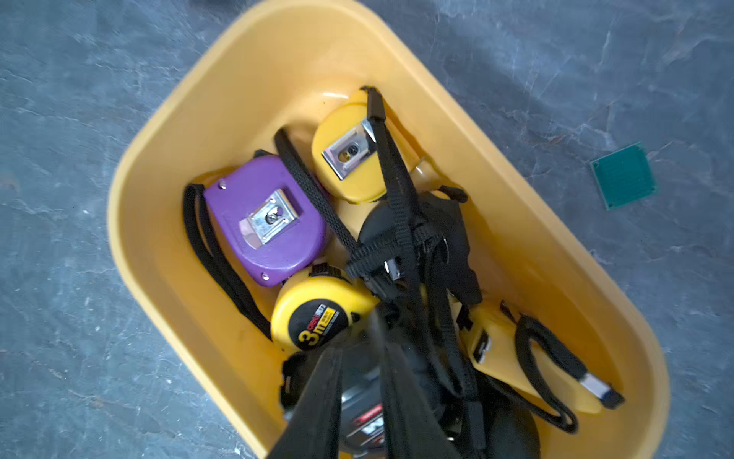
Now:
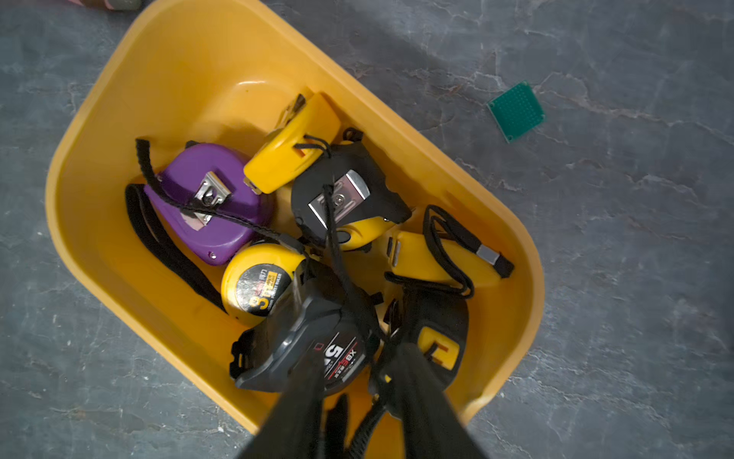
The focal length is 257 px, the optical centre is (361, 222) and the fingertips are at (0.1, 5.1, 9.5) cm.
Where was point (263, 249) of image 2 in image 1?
[324, 284]
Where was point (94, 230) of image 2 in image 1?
[149, 232]
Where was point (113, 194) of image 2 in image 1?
[172, 191]
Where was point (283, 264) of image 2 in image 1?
[343, 303]
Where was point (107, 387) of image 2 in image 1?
[128, 382]
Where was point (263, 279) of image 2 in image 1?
[319, 315]
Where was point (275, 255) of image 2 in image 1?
[336, 292]
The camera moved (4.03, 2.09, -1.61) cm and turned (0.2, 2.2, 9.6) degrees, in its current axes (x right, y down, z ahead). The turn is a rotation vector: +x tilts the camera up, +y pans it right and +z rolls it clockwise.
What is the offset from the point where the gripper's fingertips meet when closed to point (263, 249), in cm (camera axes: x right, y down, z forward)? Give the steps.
Same point in image 1: (324, 284)
Lens distortion: small
Corrected for the turn = (324, 284) rotated by (-0.2, -2.2, -9.6) degrees = (325, 291)
Disparity in x = 325 - 263 = 62 px
Pixels from centre = 325 - 361 = -36 px
Depth = (focal length · move right - pixels from centre · move ahead) / disparity = (257 · 4.03 - (-36) · (-1.61)) / 62 = (1035.71 - 57.96) / 62 = 977.75 / 62 = 15.8 cm
Right of the camera = (x - centre x) · depth / focal length = (263 - 361) · 15.8 / 257 = -6.0 cm
Down from the camera = (y - centre y) · depth / focal length = (249 - 222) · 15.8 / 257 = 1.7 cm
From the fingertips = (right, down, depth) - fingertips = (-6.0, 1.7, 15.8) - (0.1, 5.1, 9.5) = (-6.1, -3.4, 6.3) cm
Is that point where the fingertips would close? no
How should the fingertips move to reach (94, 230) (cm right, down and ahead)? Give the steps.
Same point in image 1: (149, 232)
Lens distortion: small
Corrected for the turn = (149, 232) rotated by (-0.2, -2.2, -9.6) degrees = (137, 270)
Disparity in x = 137 - 94 = 43 px
Pixels from centre = 137 - 361 = -224 px
Depth = (focal length · move right - pixels from centre · move ahead) / disparity = (257 · 4.03 - (-224) · (-1.61)) / 43 = (1035.71 - 360.64) / 43 = 675.07 / 43 = 15.7 cm
Right of the camera = (x - centre x) · depth / focal length = (94 - 361) · 15.7 / 257 = -16.3 cm
Down from the camera = (y - centre y) · depth / focal length = (230 - 222) · 15.7 / 257 = 0.5 cm
From the fingertips = (right, down, depth) - fingertips = (-16.3, 0.5, 15.7) - (0.1, 5.1, 9.5) = (-16.4, -4.6, 6.2) cm
Is that point where the fingertips would close? no
